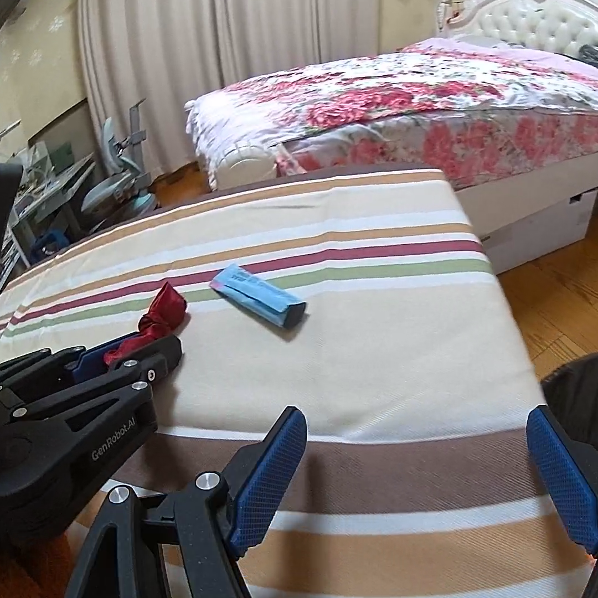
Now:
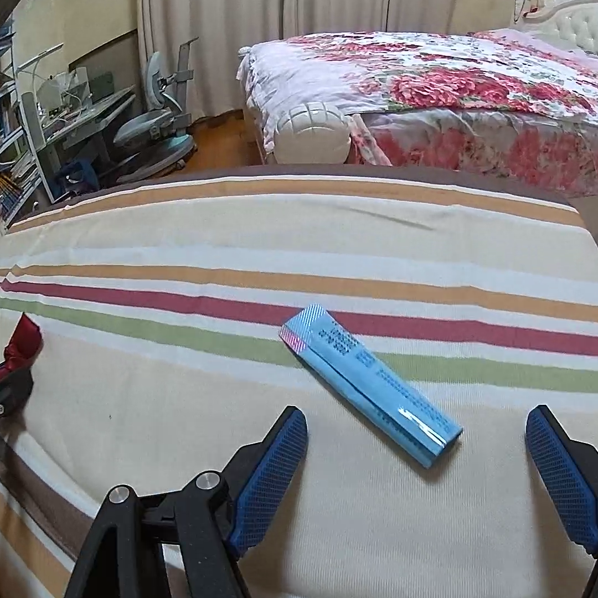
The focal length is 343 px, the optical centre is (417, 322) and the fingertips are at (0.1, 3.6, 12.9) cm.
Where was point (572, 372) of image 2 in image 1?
[400, 266]
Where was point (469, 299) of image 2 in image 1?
[329, 239]
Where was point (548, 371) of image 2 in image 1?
[381, 267]
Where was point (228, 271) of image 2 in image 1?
[180, 261]
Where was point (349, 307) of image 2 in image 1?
[253, 261]
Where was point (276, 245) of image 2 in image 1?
[210, 240]
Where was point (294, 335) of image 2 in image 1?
[218, 282]
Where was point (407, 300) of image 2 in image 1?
[290, 248]
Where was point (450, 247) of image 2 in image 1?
[323, 213]
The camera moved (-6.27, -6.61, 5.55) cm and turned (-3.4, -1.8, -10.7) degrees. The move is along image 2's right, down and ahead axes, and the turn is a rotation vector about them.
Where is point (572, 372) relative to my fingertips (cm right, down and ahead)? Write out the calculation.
Match in image 1: (400, 266)
Lens distortion: too large to triangulate
Depth ≈ 13.7 cm
Right of the camera ≈ 6.7 cm
Down from the camera ≈ 2.2 cm
From the fingertips = (right, down, depth) − fingertips = (6.7, 2.2, 13.7) − (0.1, 3.6, 12.9) = (6.6, -1.4, 0.8) cm
Would closing now pinch that exact spot? no
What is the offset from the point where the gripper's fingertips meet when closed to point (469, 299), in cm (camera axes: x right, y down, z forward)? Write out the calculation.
Match in image 1: (329, 239)
Lens distortion: small
Without the rotation = (329, 239) rotated by (3.4, 1.8, 10.7) degrees = (358, 204)
Disparity in x = 358 − 469 = -111 px
Pixels from centre = 358 − 417 = -59 px
Depth = (focal length × move right − pixels from centre × move ahead) ÷ disparity = (343 × (-6.27) − (-59) × 5.55) ÷ (-111) = (-2150.61 − (-327.45)) ÷ (-111) = -1823.16 ÷ (-111) = 16.4 cm
Right of the camera = (x − centre x) × depth ÷ focal length = (469 − 417) × 16.4 ÷ 343 = 2.5 cm
Down from the camera = (y − centre y) × depth ÷ focal length = (299 − 322) × 16.4 ÷ 343 = -1.1 cm
From the fingertips = (right, down, depth) − fingertips = (2.5, -1.1, 16.4) − (0.1, 3.6, 12.9) = (2.4, -4.7, 3.5) cm
Would closing now pinch that exact spot? no
